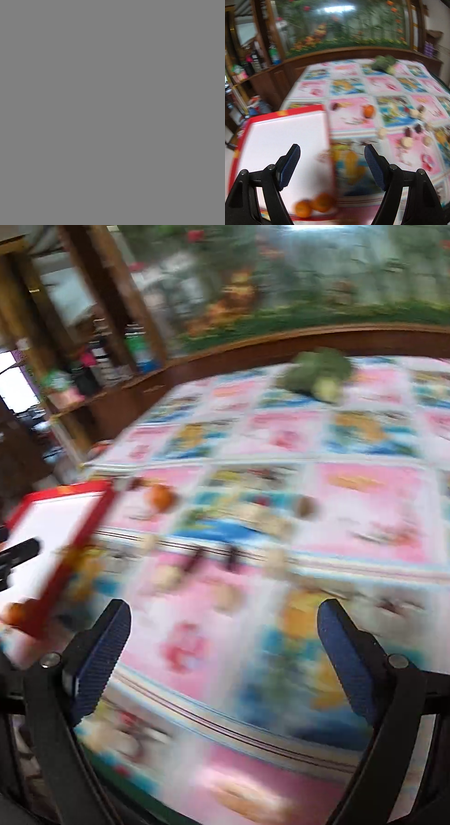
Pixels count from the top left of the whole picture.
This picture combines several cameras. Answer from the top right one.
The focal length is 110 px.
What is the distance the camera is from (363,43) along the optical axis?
1118 millimetres

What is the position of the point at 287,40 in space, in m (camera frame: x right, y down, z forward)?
(-0.643, -0.983, 1.070)

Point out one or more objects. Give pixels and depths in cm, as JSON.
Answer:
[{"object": "flower mural", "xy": [351, 33], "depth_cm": 106.6}, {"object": "red-rimmed white tray", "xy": [248, 128], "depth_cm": 25.5}]

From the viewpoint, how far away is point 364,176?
6.57 inches

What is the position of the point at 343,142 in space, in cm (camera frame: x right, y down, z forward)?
(1.3, 6.5, 23.1)

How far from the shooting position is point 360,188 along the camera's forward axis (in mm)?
150

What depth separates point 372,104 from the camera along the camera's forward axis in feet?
1.01

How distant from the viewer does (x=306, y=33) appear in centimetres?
102.6

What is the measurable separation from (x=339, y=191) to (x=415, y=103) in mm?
337

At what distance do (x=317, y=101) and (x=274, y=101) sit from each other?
144.5 cm

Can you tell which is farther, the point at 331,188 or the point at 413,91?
the point at 413,91

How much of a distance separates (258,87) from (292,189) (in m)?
1.67

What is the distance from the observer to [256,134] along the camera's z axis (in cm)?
24.7

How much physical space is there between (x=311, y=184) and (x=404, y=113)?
295 mm

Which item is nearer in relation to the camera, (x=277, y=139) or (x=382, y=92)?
(x=277, y=139)

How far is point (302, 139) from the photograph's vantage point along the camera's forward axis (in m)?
0.23

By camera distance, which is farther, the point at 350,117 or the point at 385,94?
the point at 385,94

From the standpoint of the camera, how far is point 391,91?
13.71 inches
